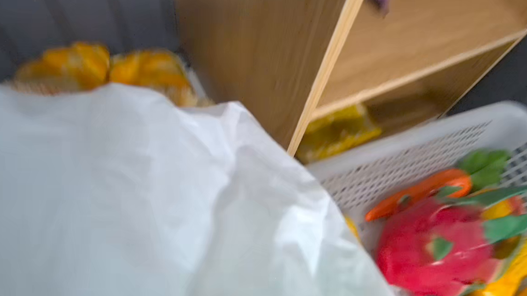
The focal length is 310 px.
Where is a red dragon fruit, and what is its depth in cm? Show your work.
Location: (437, 257)
Edge pixels: (450, 198), (488, 283)
Size in the image = sqrt((488 - 450)**2 + (283 - 198)**2) = 93 px
Actual size ~ 8.8 cm
Distance from the camera = focal length * actual size / size in the image = 310 * 8.8 / 93 = 29.3 cm
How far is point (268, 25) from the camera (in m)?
0.212
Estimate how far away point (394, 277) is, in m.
0.309
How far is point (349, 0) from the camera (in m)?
0.145
